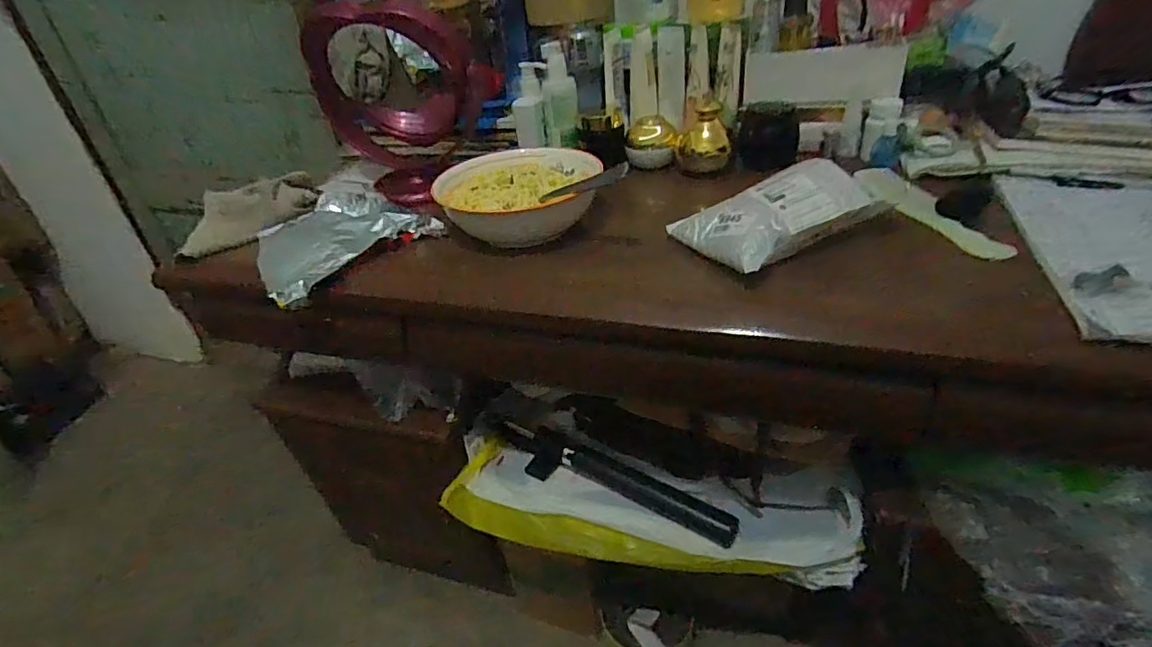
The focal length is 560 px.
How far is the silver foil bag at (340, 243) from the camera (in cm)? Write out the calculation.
Edge pixels: (272, 299), (435, 217)
Physical span ≈ 21.2 cm
Apparent span = sqrt((435 - 272)^2 + (299 - 217)^2) = 182 px
Distance = focal length * physical span / apparent span = 560 * 21.2 / 182 = 65.2 cm
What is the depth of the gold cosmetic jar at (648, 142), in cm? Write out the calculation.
Edge pixels: (651, 114), (651, 170)
Physical span ≈ 7.2 cm
Apparent span = 170 - 114 = 56 px
Distance = focal length * physical span / apparent span = 560 * 7.2 / 56 = 72.0 cm
